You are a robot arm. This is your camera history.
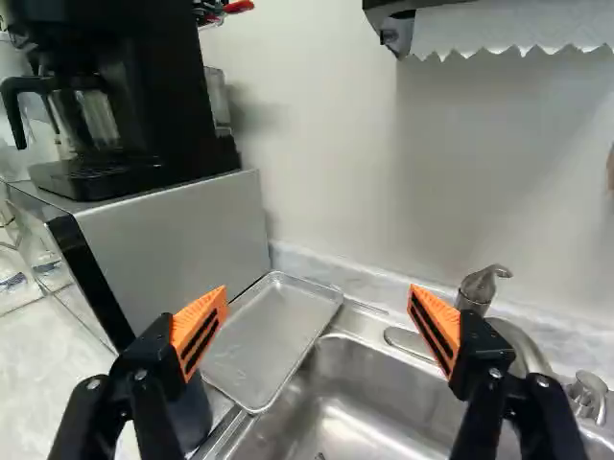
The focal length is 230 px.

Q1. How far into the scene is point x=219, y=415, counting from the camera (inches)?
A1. 14.2

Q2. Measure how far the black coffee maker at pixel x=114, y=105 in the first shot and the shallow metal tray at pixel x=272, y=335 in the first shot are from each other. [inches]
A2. 20.0

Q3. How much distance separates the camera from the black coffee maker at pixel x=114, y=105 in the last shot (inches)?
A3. 14.2

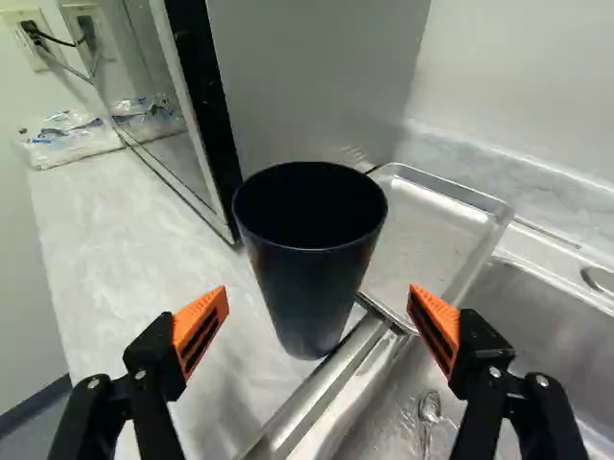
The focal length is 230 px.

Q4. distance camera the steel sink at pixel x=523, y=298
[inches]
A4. 12.8

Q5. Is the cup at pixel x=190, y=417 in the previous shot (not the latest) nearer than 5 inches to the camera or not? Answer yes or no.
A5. no

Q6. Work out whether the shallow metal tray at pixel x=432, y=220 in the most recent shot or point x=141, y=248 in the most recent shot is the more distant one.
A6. shallow metal tray at pixel x=432, y=220 in the most recent shot

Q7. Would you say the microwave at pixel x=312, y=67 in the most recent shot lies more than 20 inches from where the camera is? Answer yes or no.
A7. no

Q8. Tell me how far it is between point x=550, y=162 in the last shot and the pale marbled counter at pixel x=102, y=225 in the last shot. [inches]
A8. 27.9

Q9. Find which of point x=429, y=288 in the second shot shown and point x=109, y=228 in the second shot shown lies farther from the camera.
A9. point x=109, y=228 in the second shot shown

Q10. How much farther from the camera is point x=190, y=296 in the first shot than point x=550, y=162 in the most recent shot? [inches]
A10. 4.0

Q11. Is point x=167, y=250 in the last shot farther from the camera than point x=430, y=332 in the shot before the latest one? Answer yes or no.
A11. yes

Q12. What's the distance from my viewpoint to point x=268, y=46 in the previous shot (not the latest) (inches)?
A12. 18.7

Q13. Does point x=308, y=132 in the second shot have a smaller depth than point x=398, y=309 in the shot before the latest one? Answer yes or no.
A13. yes

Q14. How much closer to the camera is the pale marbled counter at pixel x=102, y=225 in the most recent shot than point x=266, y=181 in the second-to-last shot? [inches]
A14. 10.9

